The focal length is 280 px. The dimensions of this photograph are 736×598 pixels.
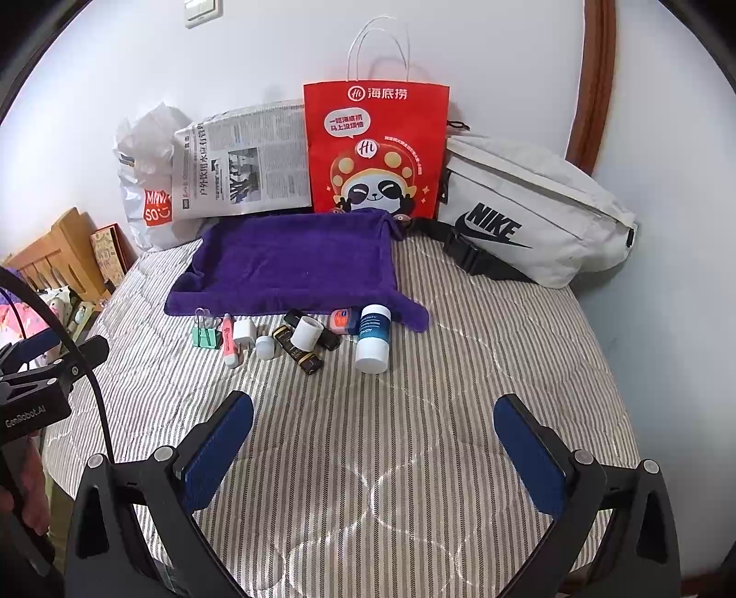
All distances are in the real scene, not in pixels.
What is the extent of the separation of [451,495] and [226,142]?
0.607 metres

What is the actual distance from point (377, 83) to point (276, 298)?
355mm

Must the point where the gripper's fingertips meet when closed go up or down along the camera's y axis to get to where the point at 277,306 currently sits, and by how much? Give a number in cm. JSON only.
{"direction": "up", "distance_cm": 4.4}

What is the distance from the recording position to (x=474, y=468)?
9.19 inches

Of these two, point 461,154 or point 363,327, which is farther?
point 461,154

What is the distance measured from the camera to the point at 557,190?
0.306 m

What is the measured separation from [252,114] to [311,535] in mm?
581

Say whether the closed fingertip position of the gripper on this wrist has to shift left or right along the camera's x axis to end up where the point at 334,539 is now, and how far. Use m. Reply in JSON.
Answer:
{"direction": "left", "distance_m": 0.036}

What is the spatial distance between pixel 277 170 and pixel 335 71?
0.220 m

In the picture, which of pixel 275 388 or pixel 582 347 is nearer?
pixel 275 388

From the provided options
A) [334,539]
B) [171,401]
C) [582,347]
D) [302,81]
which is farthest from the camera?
[302,81]

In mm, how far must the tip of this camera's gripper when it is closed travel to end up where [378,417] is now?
161

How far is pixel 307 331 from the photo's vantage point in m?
0.306

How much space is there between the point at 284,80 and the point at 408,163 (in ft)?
0.952

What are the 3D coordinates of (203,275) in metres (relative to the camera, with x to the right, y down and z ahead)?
(-0.269, -0.059, 0.387)

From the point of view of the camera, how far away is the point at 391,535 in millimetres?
194

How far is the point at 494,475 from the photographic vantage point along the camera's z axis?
226mm

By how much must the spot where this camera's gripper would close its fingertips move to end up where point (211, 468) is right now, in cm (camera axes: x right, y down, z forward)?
(-5.2, 1.2, -6.1)

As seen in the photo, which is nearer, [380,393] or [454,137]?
[380,393]

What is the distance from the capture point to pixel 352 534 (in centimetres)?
19.4

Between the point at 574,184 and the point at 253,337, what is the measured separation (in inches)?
18.83

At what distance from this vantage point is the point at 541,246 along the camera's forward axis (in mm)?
365

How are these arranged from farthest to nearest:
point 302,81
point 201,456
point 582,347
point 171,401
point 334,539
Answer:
point 302,81, point 582,347, point 171,401, point 334,539, point 201,456

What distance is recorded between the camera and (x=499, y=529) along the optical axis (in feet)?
0.617

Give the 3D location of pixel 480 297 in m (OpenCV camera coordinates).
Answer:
(0.155, -0.021, 0.392)

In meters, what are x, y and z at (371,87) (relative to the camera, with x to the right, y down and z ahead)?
(-0.004, -0.344, 0.333)

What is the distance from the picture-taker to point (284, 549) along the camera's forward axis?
0.178 meters
